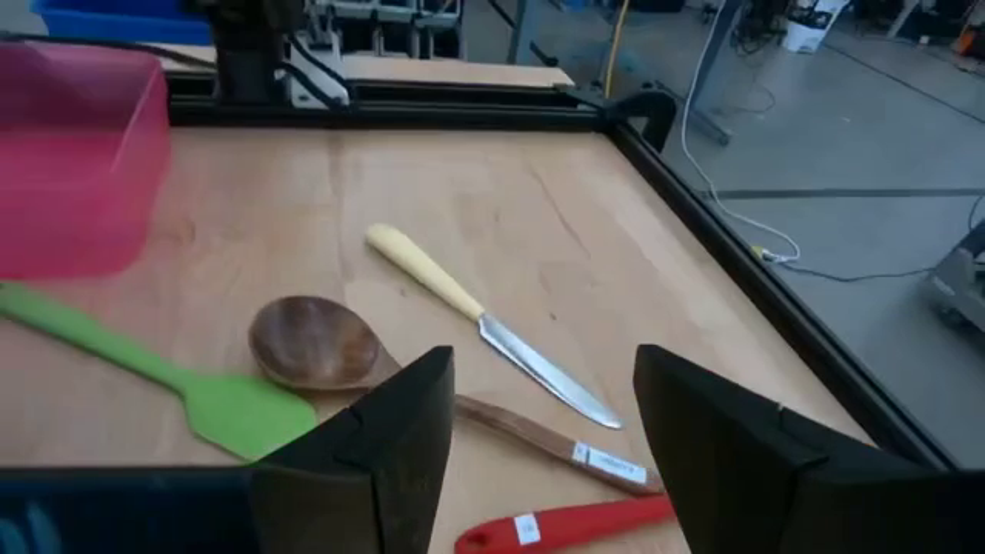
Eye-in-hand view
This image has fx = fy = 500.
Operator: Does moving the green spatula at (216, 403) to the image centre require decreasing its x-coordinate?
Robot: no
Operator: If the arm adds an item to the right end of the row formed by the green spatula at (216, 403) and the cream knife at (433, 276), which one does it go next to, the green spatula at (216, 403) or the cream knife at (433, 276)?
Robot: the cream knife
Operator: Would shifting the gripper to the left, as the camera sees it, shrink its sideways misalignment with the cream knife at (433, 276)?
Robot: yes
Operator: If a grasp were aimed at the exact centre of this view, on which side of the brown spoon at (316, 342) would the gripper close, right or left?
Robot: right
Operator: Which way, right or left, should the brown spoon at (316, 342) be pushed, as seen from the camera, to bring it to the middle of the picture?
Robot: right
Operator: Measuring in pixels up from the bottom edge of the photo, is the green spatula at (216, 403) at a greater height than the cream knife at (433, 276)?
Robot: no
